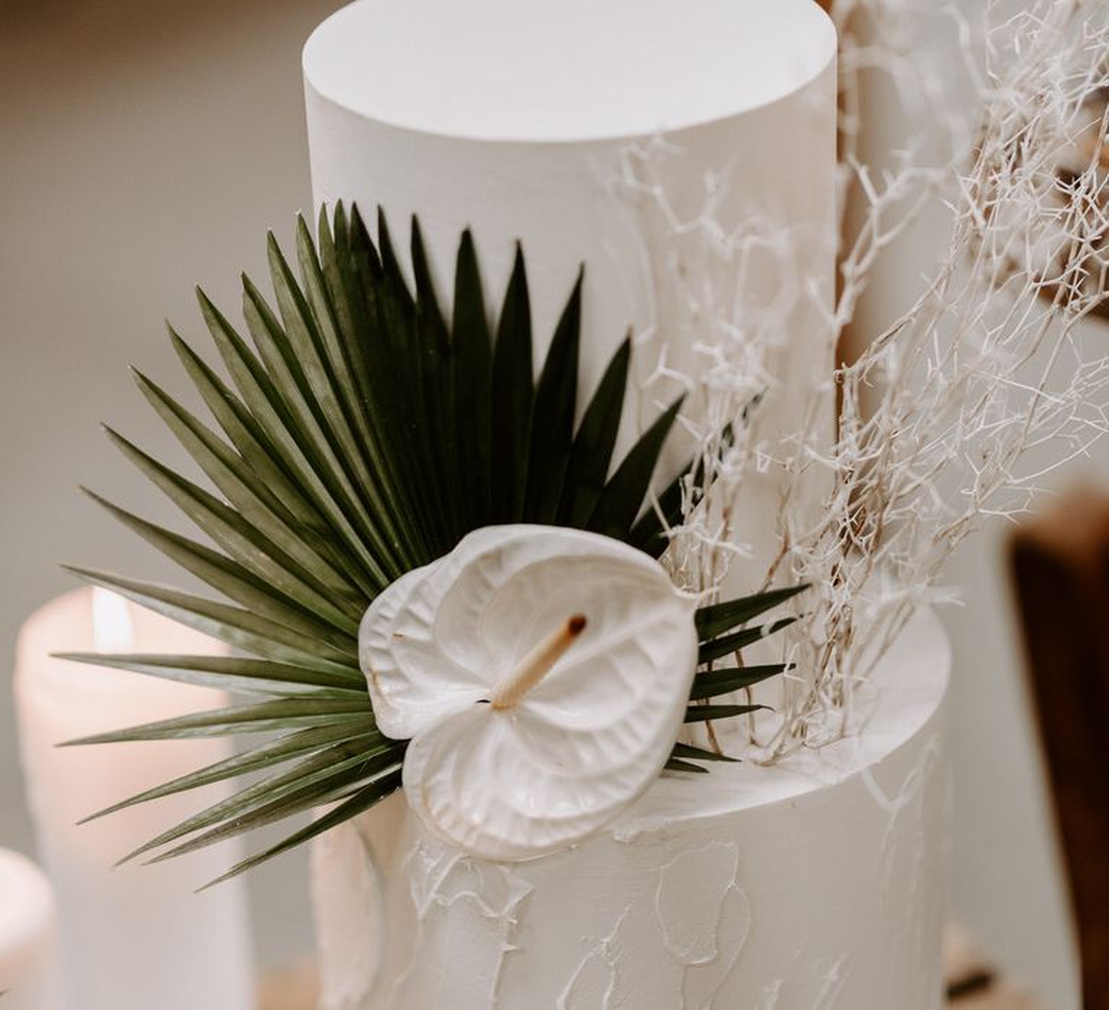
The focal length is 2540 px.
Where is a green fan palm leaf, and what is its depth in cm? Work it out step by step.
Pixel: (374, 505)
Edge pixels: (109, 811), (576, 286)
Size in the image = √((576 − 109)² + (811 − 286)²) = 703 px
Real size ≈ 19.8 cm
Depth = focal length × real size ÷ size in the image = 2540 × 19.8 ÷ 703 = 71.5 cm
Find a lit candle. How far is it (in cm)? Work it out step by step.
Pixel: (70, 785)
Edge pixels: (72, 592), (171, 1007)
Size in the image = √((171 − 72)² + (1007 − 592)²) = 427 px
Real size ≈ 13.5 cm
Depth = focal length × real size ÷ size in the image = 2540 × 13.5 ÷ 427 = 80.3 cm
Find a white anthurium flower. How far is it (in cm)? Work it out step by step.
Pixel: (530, 684)
Edge pixels: (423, 820), (637, 551)
Size in the image = √((637 − 423)² + (820 − 551)²) = 344 px
Real size ≈ 9.2 cm
Depth = focal length × real size ÷ size in the image = 2540 × 9.2 ÷ 344 = 67.9 cm
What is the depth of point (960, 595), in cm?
105.9
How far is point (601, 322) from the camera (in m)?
0.702
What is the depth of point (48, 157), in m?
1.019
